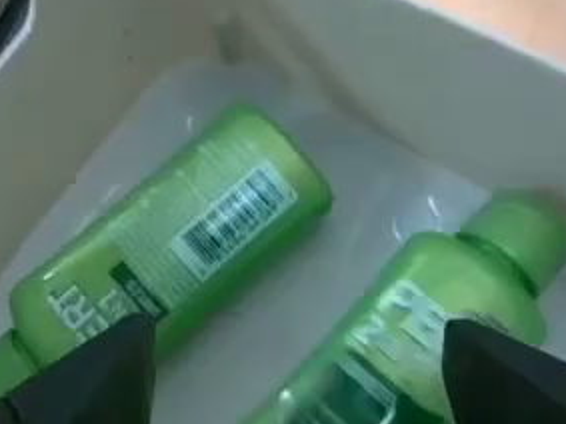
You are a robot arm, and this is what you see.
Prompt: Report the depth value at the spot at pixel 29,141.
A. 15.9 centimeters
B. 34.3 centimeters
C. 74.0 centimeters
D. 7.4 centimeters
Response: A

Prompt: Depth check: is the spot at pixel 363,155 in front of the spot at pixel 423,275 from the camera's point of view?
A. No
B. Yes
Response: A

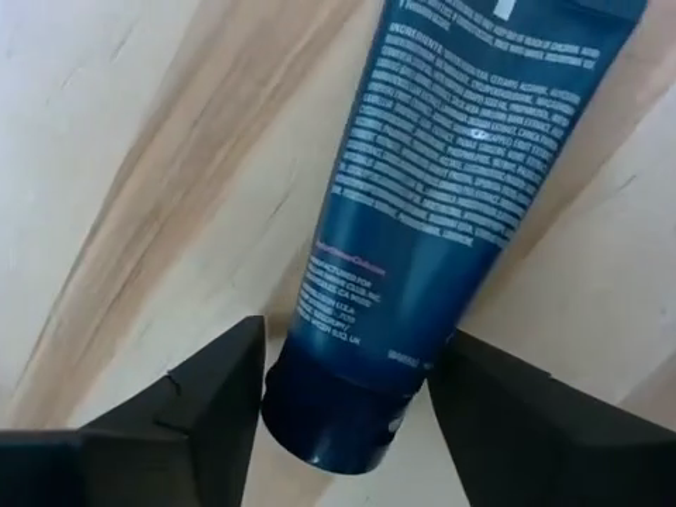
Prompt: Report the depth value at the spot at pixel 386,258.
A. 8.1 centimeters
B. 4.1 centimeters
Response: A

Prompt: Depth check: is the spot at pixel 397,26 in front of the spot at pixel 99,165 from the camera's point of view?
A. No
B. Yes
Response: B

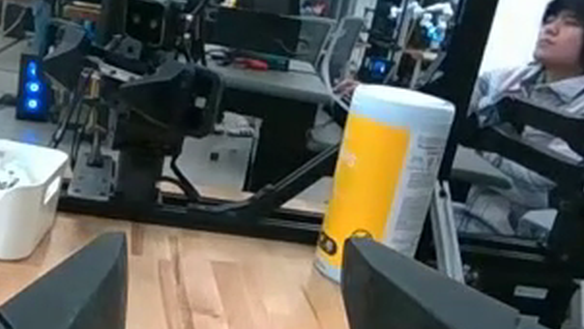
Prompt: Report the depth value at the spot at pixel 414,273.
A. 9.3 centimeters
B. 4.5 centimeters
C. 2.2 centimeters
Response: A

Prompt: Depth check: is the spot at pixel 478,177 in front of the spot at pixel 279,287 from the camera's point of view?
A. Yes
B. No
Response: B

